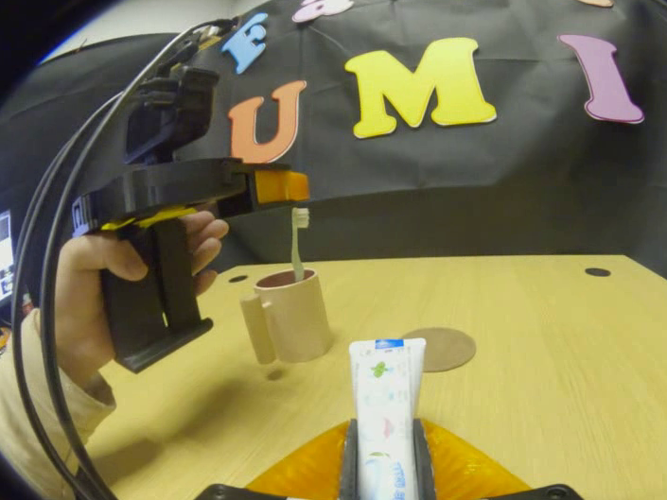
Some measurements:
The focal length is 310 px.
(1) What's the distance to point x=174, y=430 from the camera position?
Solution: 0.233 m
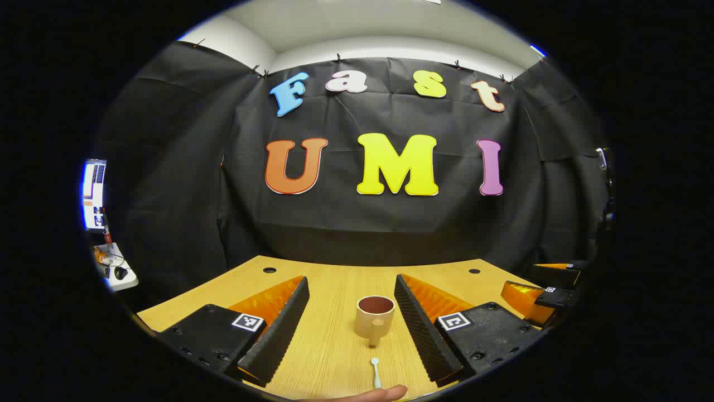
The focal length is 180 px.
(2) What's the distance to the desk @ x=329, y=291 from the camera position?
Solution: 0.477 m
